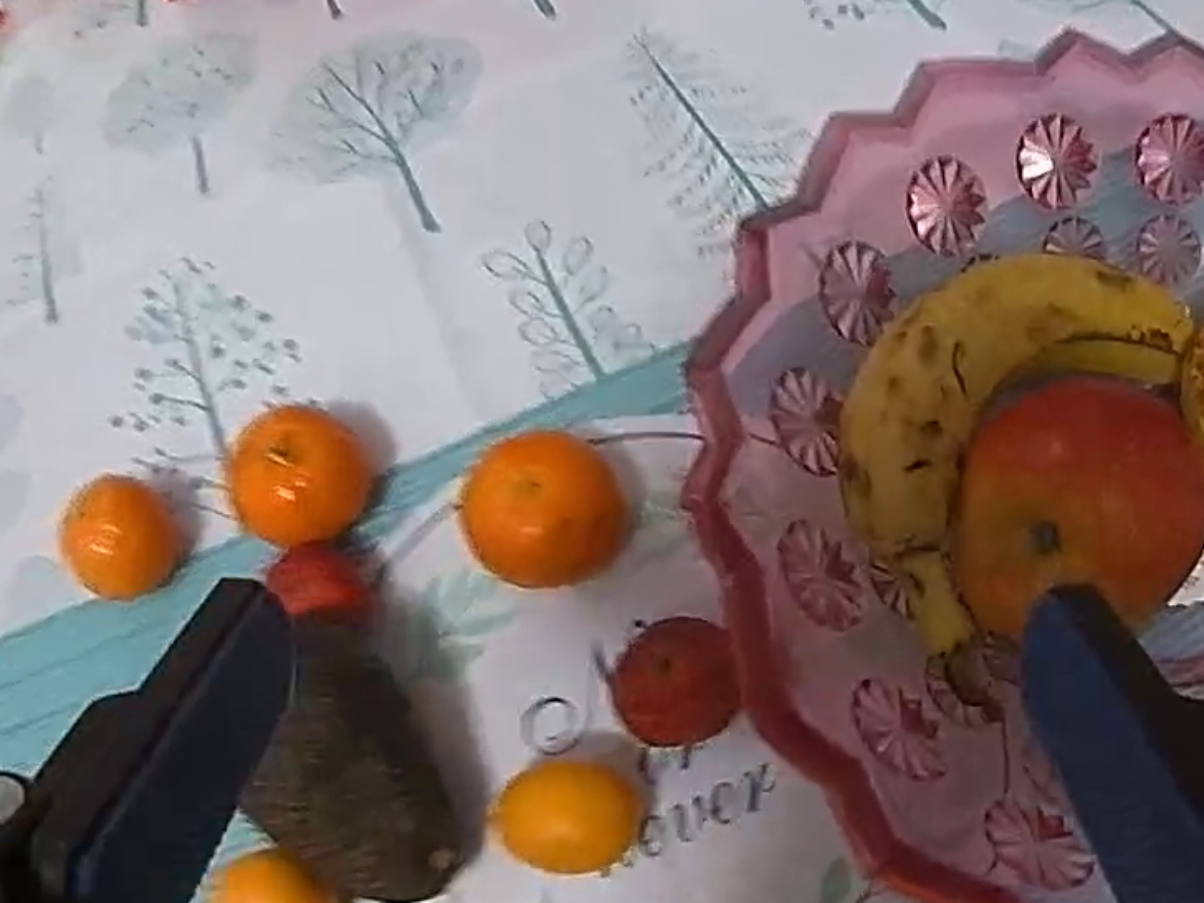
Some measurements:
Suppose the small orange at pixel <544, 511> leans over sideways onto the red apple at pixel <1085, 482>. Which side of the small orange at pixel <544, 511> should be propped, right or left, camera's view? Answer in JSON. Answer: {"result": "right"}
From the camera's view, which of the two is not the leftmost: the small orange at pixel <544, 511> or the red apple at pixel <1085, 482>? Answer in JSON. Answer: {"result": "the red apple"}
